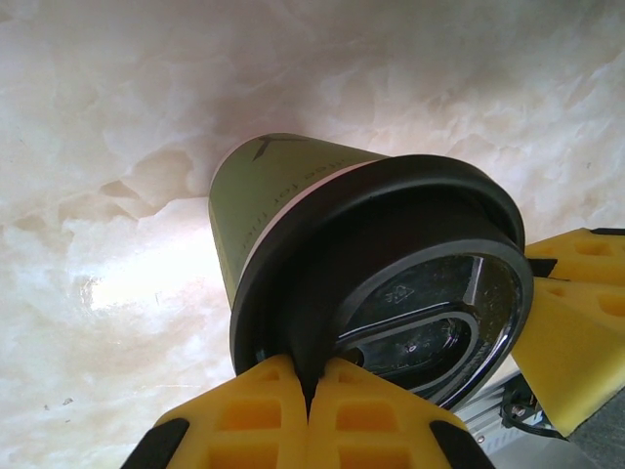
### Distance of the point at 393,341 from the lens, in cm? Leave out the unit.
10.2

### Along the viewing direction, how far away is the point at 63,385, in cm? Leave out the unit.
19.7

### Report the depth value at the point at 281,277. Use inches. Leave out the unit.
3.5

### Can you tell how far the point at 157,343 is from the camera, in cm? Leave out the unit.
20.8

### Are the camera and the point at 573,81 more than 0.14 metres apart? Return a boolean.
True

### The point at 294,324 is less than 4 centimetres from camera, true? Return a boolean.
False

